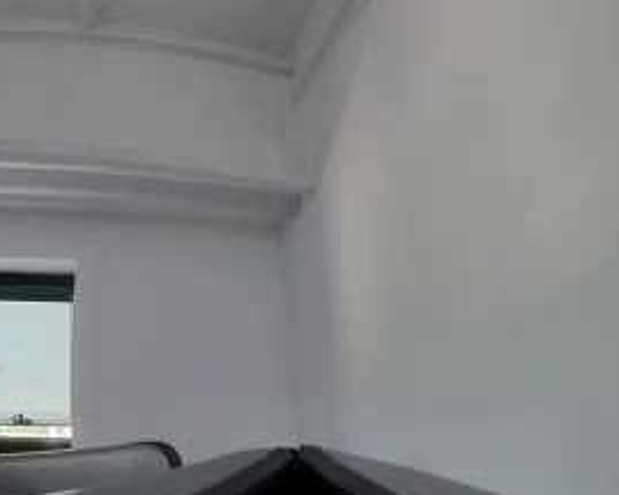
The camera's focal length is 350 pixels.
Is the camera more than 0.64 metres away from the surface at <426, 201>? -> Yes
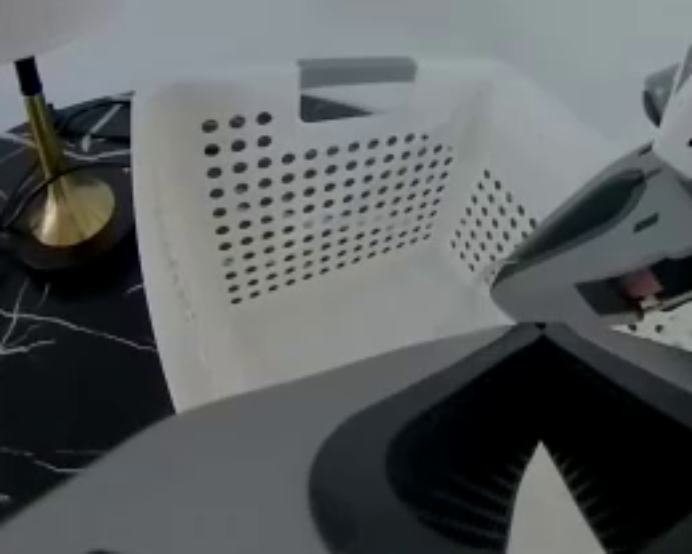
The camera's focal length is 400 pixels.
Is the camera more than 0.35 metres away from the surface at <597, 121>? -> Yes
